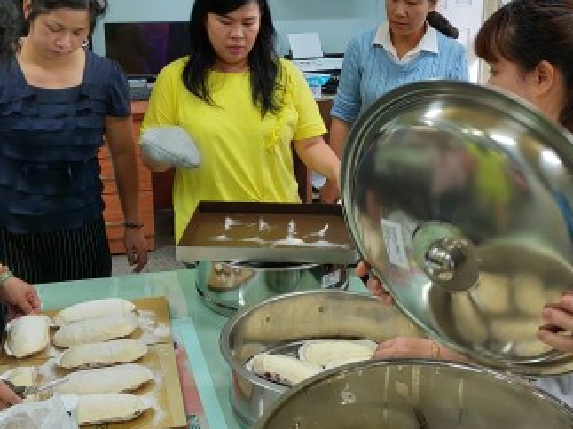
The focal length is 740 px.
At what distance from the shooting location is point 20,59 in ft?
5.85

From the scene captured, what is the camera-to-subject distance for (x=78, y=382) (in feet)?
4.18

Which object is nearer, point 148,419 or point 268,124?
point 148,419

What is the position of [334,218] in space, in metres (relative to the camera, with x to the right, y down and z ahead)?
(0.11, 0.01, 1.61)

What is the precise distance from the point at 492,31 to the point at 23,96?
109 cm

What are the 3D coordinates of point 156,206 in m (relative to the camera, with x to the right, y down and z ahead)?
(-0.74, -0.05, 4.33)

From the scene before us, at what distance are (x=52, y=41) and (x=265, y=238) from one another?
0.68 meters

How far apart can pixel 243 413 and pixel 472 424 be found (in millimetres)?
352

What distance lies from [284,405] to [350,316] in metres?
0.45

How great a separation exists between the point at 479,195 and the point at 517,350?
187mm

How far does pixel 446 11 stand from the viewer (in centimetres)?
429

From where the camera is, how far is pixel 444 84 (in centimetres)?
76

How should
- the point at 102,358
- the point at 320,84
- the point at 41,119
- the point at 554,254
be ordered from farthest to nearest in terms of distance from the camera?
the point at 320,84 > the point at 41,119 > the point at 102,358 > the point at 554,254

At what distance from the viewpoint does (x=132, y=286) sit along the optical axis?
1.70 m

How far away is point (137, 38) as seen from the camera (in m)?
4.00

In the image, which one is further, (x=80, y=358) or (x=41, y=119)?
(x=41, y=119)

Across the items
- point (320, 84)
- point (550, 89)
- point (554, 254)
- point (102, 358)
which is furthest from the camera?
point (320, 84)

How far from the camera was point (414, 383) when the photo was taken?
1103 mm

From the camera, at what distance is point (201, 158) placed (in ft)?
6.07

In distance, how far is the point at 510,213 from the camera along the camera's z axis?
2.33ft

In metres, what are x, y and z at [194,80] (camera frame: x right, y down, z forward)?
(-0.23, -0.34, 1.86)

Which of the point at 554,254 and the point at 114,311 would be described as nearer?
the point at 554,254

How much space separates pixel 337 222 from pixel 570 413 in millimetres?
734
